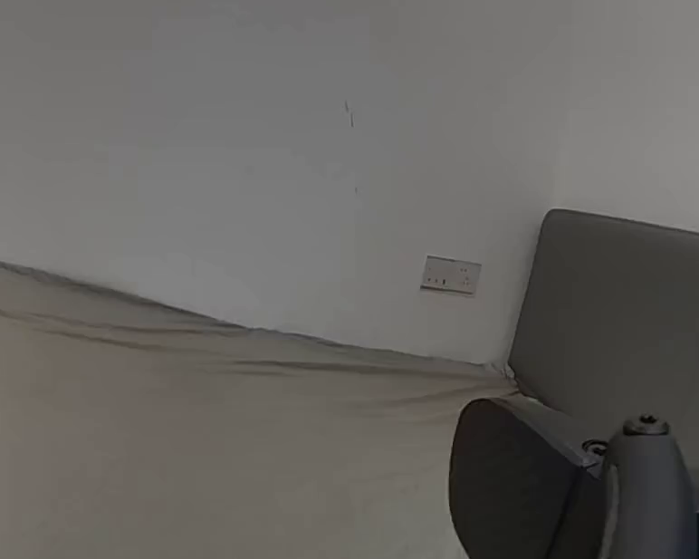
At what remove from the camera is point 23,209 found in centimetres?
128.8

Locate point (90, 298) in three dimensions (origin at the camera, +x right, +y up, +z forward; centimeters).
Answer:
(-70.1, -7.3, 129.6)

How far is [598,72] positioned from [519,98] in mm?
256

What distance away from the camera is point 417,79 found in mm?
1395

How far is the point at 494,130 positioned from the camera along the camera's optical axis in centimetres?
146.4

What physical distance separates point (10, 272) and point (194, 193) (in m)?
0.60

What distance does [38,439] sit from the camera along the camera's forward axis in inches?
26.70

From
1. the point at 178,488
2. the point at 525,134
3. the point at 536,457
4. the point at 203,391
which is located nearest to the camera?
the point at 536,457

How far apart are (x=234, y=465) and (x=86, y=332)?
547 mm

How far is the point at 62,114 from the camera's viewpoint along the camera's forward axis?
1.24 m

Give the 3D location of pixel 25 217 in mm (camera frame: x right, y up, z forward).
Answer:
(-946, 154, 1295)

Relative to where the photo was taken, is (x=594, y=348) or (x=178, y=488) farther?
(x=594, y=348)

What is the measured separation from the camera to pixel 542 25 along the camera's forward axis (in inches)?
55.93

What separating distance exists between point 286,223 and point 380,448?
2.278 ft

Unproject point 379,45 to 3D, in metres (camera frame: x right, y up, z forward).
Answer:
(0.110, 0.644, 1.356)

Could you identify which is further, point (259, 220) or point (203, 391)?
point (259, 220)

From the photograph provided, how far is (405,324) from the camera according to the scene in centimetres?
155.1

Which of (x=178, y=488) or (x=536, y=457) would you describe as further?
(x=178, y=488)

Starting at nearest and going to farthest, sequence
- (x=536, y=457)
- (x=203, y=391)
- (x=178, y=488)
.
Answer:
(x=536, y=457)
(x=178, y=488)
(x=203, y=391)

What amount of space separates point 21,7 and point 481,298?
5.442 feet

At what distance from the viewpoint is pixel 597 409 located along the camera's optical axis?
1129mm

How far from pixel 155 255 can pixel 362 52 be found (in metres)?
0.83

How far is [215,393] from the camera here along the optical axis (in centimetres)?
102.7
